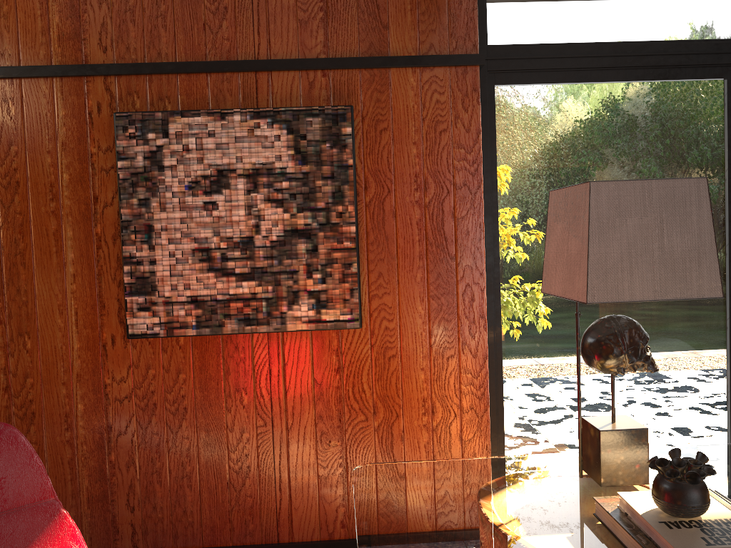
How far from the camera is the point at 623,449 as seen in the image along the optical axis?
153 cm

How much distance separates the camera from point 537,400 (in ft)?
8.79

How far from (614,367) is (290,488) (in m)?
1.52

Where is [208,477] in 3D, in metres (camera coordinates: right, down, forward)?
(-0.63, 0.82, 2.55)

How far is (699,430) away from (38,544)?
8.45ft

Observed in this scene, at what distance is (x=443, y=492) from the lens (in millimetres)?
1537

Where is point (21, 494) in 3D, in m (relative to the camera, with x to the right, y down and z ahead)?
(-0.61, 0.39, 1.13)

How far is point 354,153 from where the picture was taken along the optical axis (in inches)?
96.8

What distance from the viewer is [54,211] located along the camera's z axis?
2.47 m

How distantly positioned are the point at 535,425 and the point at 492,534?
145 centimetres

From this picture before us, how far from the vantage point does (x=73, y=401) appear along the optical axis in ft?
8.24

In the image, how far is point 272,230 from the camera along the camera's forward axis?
8.02ft

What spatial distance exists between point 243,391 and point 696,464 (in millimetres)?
1743

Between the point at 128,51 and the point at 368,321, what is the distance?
1.41 m

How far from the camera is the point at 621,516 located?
1.29 m

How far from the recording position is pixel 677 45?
103 inches

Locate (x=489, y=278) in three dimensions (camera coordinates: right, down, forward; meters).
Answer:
(0.51, 0.02, 2.62)

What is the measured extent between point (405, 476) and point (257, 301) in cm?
106
